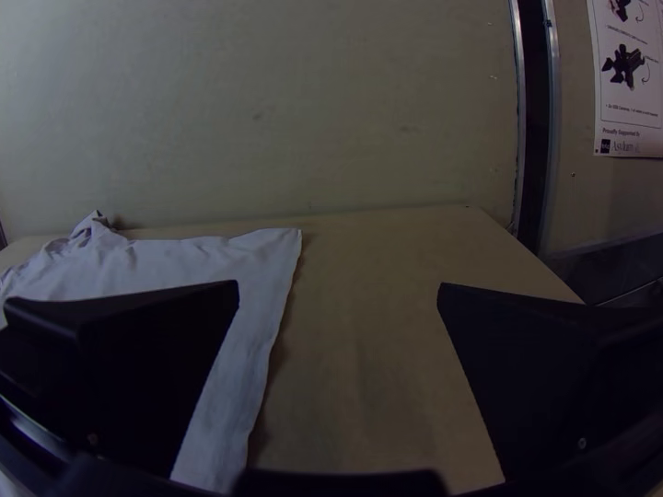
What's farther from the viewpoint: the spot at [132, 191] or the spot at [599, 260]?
The spot at [599, 260].
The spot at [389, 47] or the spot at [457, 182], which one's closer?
The spot at [389, 47].
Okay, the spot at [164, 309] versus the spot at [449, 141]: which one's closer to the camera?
The spot at [164, 309].
